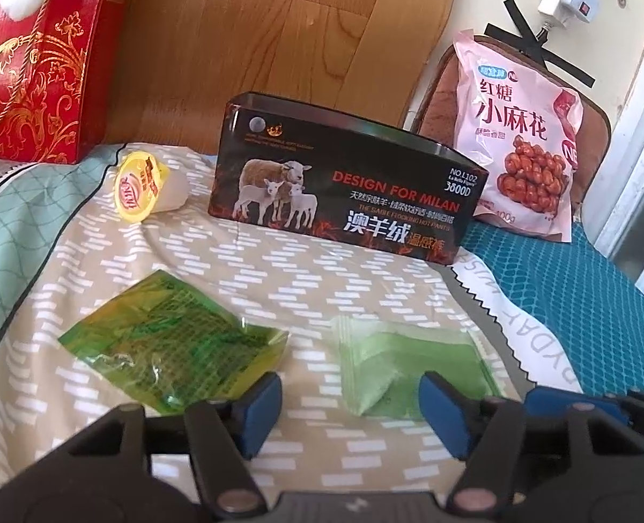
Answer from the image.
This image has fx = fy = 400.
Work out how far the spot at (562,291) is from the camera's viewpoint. approximately 33.4 centimeters
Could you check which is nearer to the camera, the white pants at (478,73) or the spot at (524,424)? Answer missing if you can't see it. missing
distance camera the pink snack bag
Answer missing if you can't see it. approximately 40.4 centimeters
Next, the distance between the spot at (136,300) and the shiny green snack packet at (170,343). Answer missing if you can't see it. approximately 3.6 centimeters
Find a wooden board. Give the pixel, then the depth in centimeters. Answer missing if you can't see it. (282,16), 37.6 centimeters
